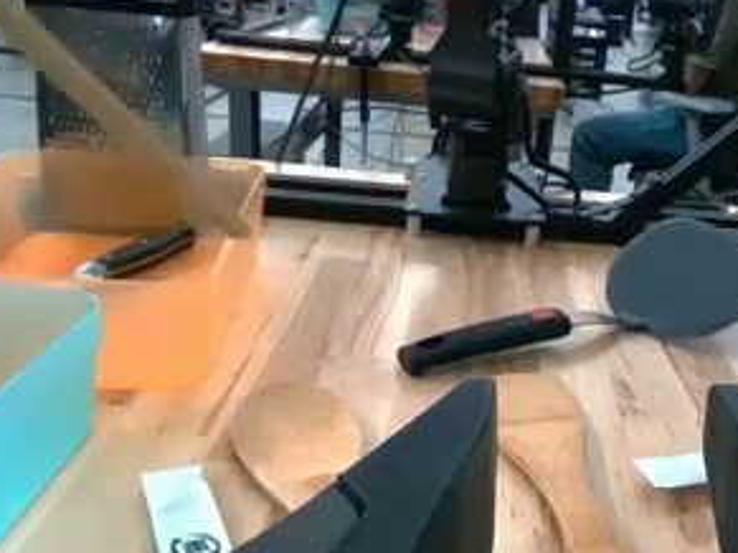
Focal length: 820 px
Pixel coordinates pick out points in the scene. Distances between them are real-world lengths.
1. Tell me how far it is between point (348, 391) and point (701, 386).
20.8 cm.
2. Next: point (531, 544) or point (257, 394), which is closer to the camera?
Point (531, 544).
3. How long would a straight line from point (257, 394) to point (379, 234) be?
28.2 cm.
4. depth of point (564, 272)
62.9 cm.
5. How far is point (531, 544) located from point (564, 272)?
32.4 cm.
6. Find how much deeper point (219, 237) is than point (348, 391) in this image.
24.1 cm.
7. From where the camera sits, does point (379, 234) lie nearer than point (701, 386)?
No.
